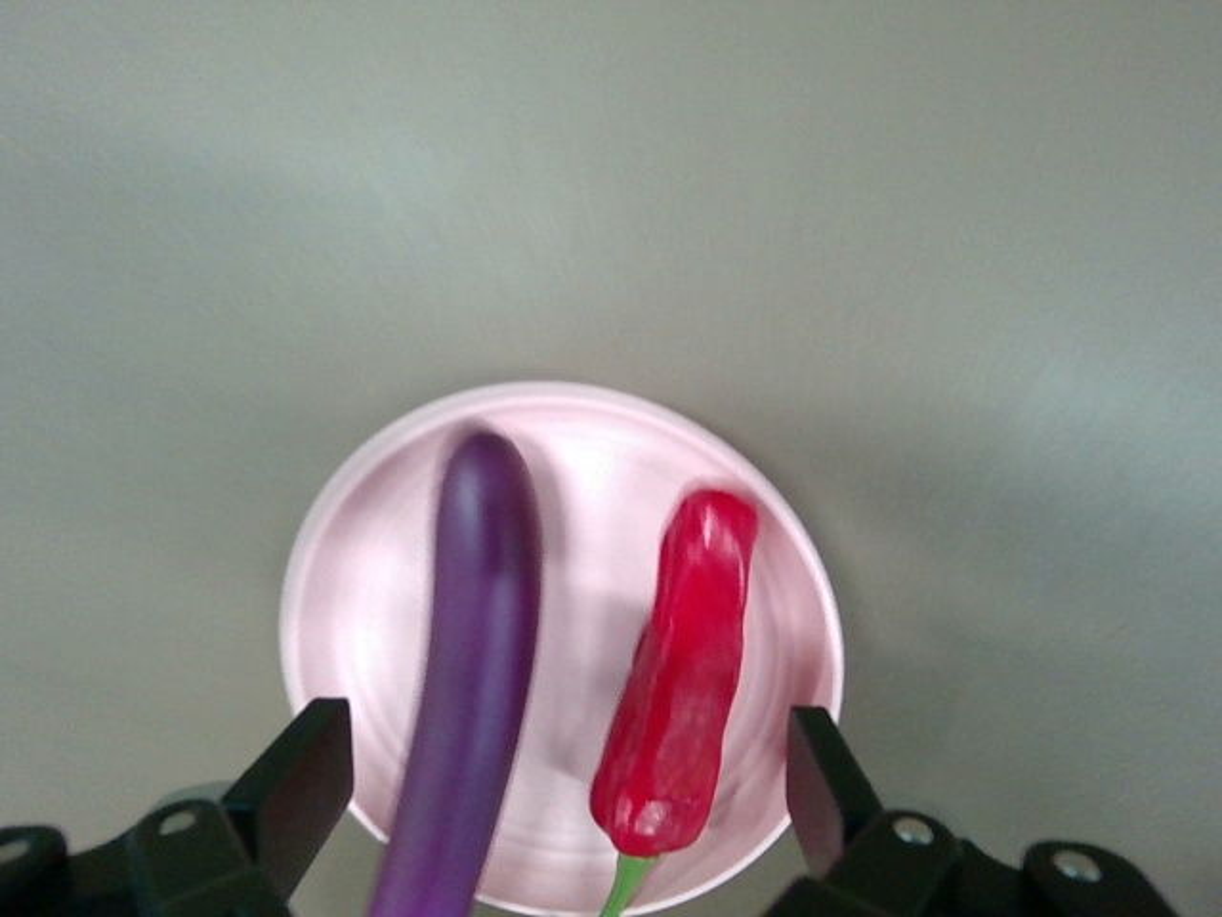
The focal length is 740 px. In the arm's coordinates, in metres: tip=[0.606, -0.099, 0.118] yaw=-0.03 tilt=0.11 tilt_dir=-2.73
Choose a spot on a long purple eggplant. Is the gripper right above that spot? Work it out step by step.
Long purple eggplant: at (489, 554)
Spot straight below the gripper: (620, 592)
Offset right in the picture: about -0.037 m
Offset up in the picture: about 0.025 m
Picture right, in the arm's axes = (cos(yaw), sin(yaw)) = (cos(-0.03), sin(-0.03)) = (1.000, -0.030)
Picture up, in the arm's axes = (-sin(yaw), cos(yaw)) = (0.030, 1.000)
Move = offset right * picture right + offset up * picture up = -0.037 * (1.000, -0.030) + 0.025 * (0.030, 1.000) = (-0.036, 0.026) m
Target = tip + move = (0.606, -0.099) + (-0.036, 0.026) = (0.570, -0.073) m
Length of the move = sqrt((-0.036)^2 + 0.026^2) = 0.044 m
Lined up (within 0.02 m)? 0.044 >= 0.02, so no
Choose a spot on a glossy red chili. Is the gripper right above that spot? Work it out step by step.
Glossy red chili: at (655, 782)
Spot straight below the gripper: (620, 592)
Offset right in the picture: about 0.015 m
Offset up in the picture: about -0.050 m
Picture right, in the arm's axes = (cos(yaw), sin(yaw)) = (cos(-0.03), sin(-0.03)) = (1.000, -0.030)
Picture up, in the arm's axes = (-sin(yaw), cos(yaw)) = (0.030, 1.000)
Move = offset right * picture right + offset up * picture up = 0.015 * (1.000, -0.030) + (-0.050) * (0.030, 1.000) = (0.013, -0.050) m
Target = tip + move = (0.606, -0.099) + (0.013, -0.050) = (0.619, -0.149) m
Length of the move = sqrt(0.013^2 + (-0.050)^2) = 0.052 m
Lined up (within 0.02 m)? 0.052 >= 0.02, so no
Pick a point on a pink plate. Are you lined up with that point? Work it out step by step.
Pink plate: at (613, 459)
Spot straight below the gripper: (620, 592)
Offset right in the picture: about -0.001 m
Offset up in the picture: about 0.050 m
Picture right, in the arm's axes = (cos(yaw), sin(yaw)) = (cos(-0.03), sin(-0.03)) = (1.000, -0.030)
Picture up, in the arm's axes = (-sin(yaw), cos(yaw)) = (0.030, 1.000)
Move = offset right * picture right + offset up * picture up = -0.001 * (1.000, -0.030) + 0.050 * (0.030, 1.000) = (0.001, 0.050) m
Target = tip + move = (0.606, -0.099) + (0.001, 0.050) = (0.607, -0.049) m
Length of the move = sqrt(0.001^2 + 0.050^2) = 0.050 m
Lined up (within 0.02 m)? 0.050 >= 0.02, so no
